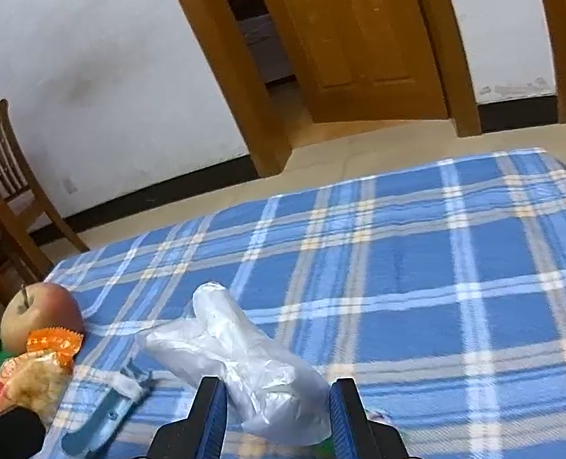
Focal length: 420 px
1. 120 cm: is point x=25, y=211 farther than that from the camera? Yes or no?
Yes.
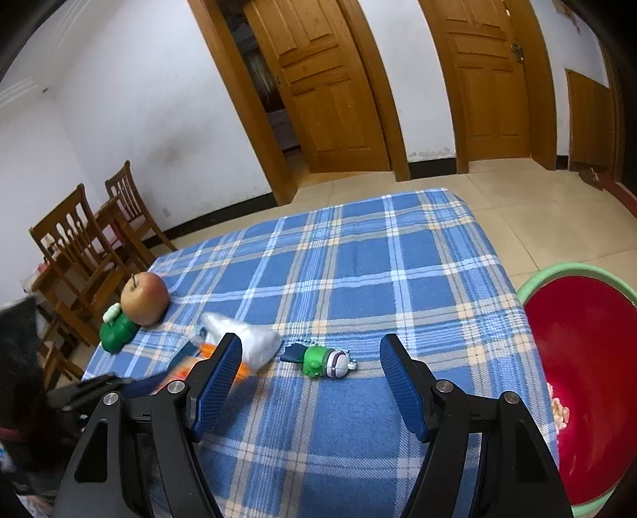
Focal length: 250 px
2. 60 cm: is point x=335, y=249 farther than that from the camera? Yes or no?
No.
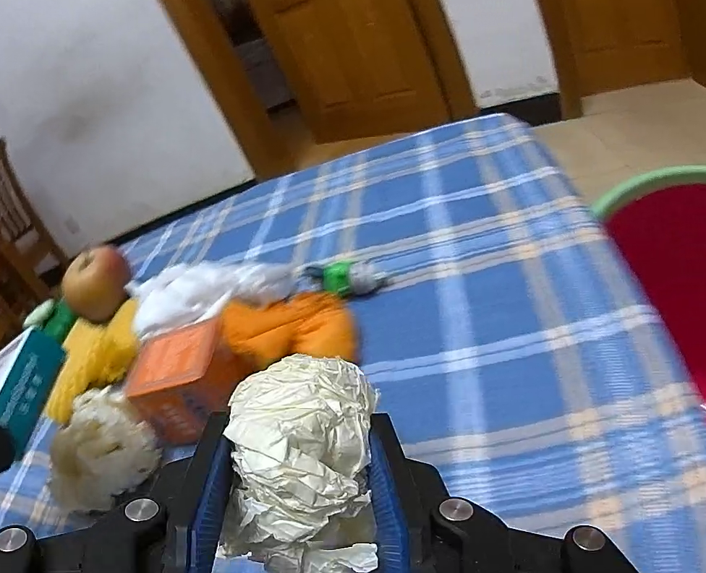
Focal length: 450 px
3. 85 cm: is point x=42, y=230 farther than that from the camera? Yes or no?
Yes.
